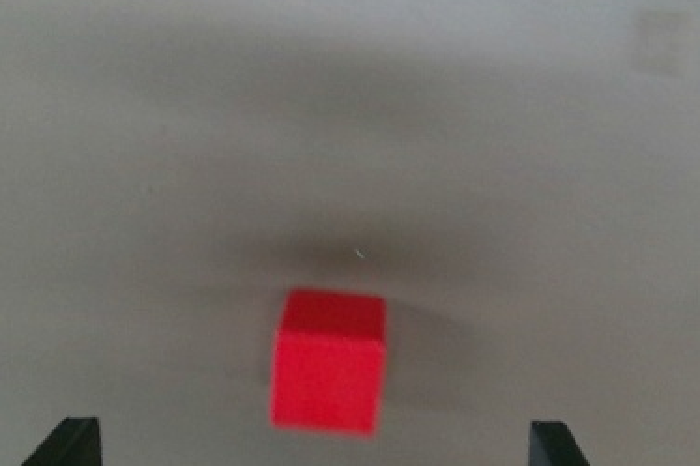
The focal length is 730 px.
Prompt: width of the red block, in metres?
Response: 0.048m

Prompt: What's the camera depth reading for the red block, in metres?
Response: 0.323m

